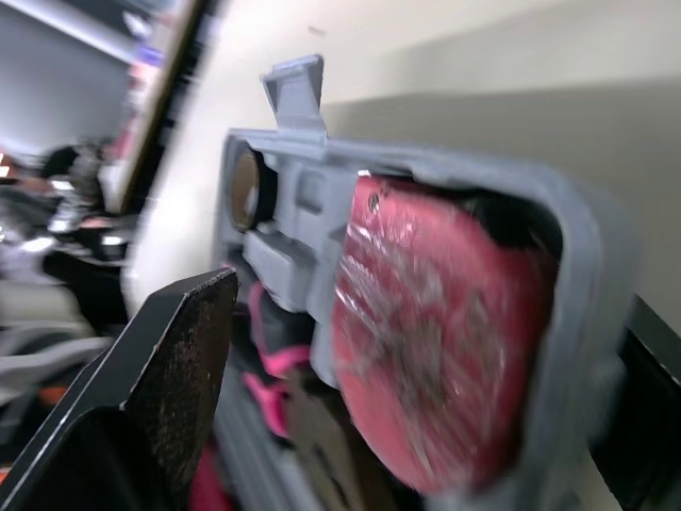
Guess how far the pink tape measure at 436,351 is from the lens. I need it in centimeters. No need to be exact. Around 7 cm.
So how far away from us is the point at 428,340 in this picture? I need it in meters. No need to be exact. 0.07 m or so.
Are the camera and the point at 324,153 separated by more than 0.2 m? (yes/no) no
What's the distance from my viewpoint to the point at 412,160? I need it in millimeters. Estimated at 91 mm.
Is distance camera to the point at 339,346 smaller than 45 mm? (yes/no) no
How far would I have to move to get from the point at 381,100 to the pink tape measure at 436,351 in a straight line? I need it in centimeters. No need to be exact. Approximately 13 cm.
